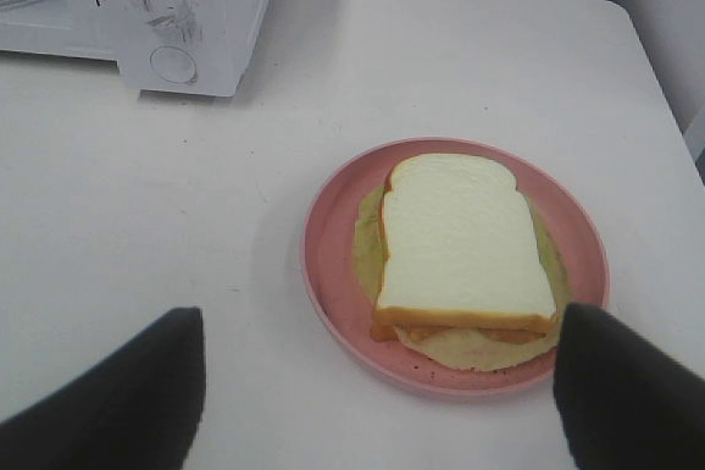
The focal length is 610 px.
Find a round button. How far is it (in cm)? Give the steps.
Pixel: (171, 62)
Edge pixels: (150, 64), (194, 64)
Size in pixels = 194 − 150 = 44 px
Real size ≈ 3.6 cm
Depth = focal length × real size ÷ size in pixels = 610 × 3.6 ÷ 44 = 49.9 cm
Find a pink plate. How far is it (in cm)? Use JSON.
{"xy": [342, 307], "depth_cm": 41.1}
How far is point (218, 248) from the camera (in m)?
0.44
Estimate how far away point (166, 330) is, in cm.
10.3
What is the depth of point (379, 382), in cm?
37.9
